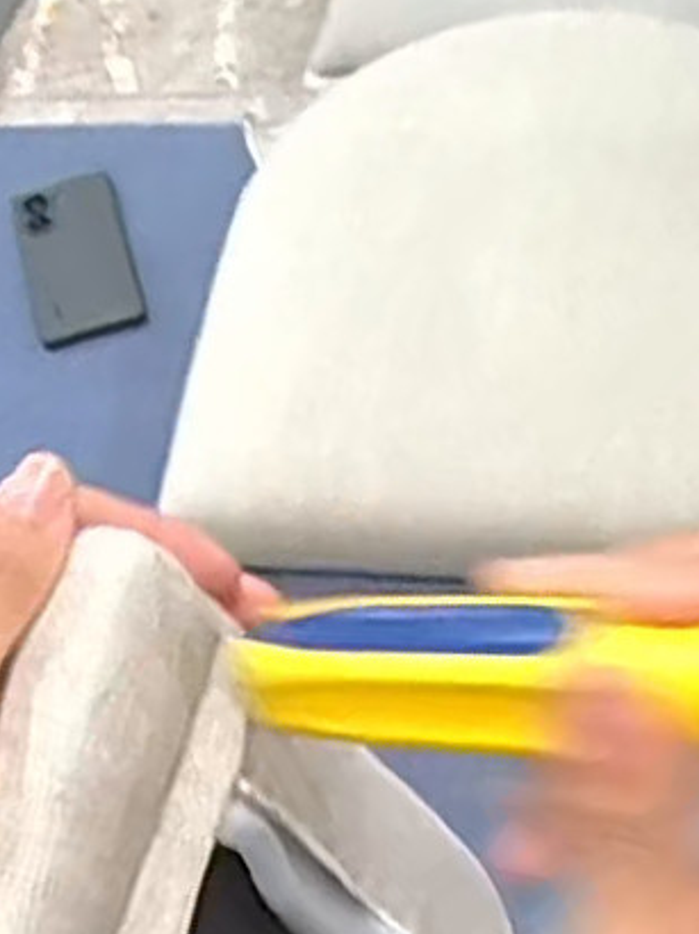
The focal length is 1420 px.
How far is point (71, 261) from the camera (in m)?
1.03
